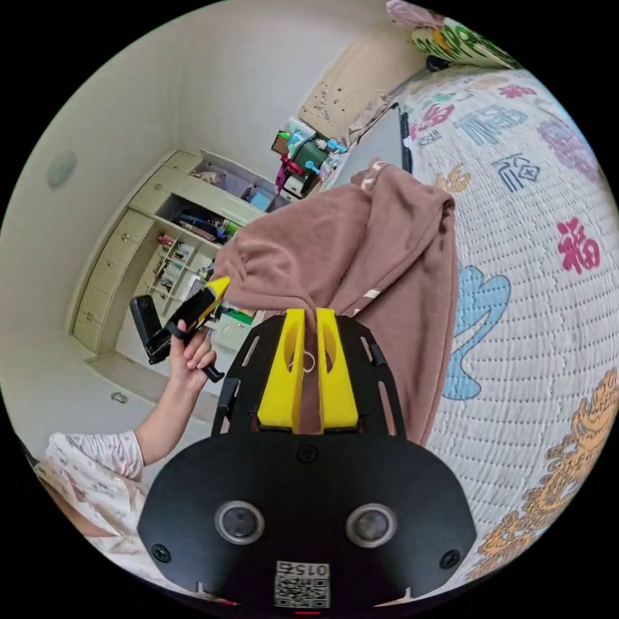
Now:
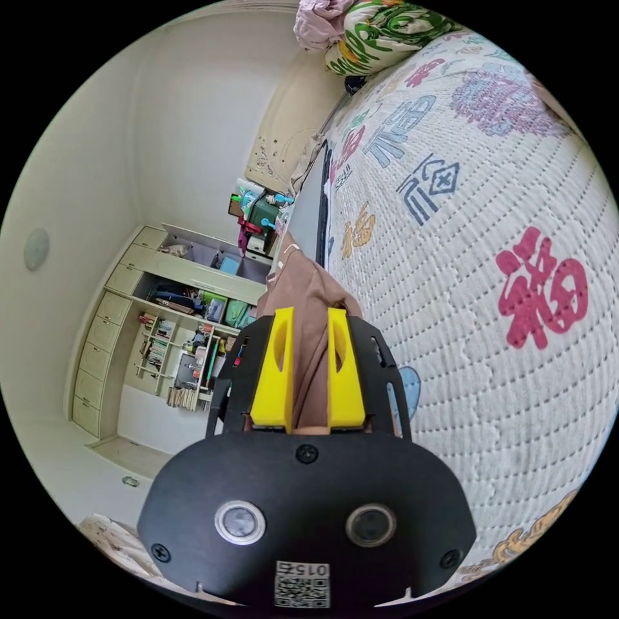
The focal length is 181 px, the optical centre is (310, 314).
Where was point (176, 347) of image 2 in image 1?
[190, 272]
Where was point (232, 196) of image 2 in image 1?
[279, 133]
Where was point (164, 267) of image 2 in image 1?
[192, 192]
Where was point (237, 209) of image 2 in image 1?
[282, 146]
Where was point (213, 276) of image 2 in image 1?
[242, 208]
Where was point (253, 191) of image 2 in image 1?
[304, 132]
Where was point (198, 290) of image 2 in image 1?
[224, 219]
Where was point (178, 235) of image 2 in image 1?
[213, 162]
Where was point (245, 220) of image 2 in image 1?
[289, 159]
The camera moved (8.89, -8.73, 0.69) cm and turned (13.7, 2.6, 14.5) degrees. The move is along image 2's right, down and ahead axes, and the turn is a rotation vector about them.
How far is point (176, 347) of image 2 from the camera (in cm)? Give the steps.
In image 1: (190, 272)
Lens distortion: too large to triangulate
Depth: about 247.0 cm
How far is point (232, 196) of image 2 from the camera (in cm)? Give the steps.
In image 1: (279, 133)
Lens distortion: too large to triangulate
Depth: about 185.2 cm
